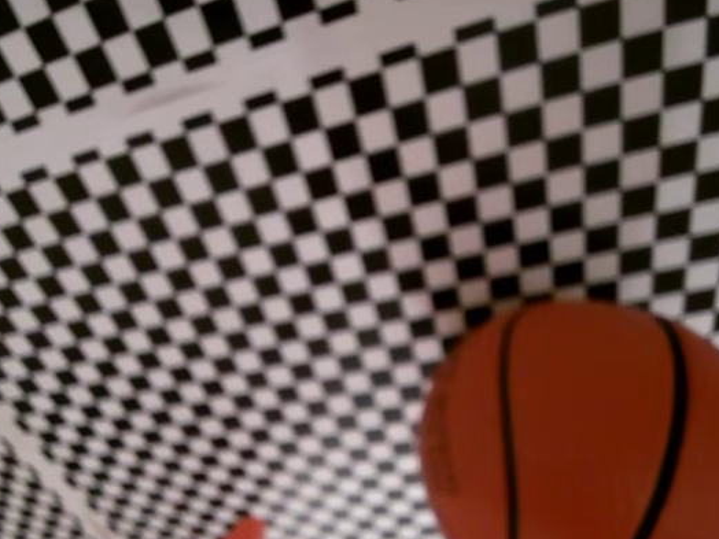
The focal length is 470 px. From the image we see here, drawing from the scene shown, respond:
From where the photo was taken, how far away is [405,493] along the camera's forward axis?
142mm

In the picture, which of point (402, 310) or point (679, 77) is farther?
point (402, 310)

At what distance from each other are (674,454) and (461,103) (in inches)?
2.55

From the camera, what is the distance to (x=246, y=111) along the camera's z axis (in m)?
0.089

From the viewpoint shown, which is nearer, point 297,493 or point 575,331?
point 575,331

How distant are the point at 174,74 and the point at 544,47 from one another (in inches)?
2.49

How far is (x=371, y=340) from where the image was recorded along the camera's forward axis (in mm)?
114

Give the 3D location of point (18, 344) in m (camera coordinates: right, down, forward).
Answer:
(-0.088, 0.019, 0.117)

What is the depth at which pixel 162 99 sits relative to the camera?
0.288ft

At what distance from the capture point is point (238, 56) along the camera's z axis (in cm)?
8.4

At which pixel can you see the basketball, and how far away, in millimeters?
[592, 461], 72 millimeters

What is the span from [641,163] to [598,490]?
5.8cm

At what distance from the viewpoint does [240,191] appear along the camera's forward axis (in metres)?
0.096

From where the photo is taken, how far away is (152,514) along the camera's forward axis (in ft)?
0.498

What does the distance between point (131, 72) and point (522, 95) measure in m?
0.069

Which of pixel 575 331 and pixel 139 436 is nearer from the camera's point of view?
pixel 575 331

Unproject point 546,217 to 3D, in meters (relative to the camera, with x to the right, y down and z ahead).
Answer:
(0.037, -0.010, 0.097)

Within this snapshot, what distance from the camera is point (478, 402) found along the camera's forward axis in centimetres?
8.2
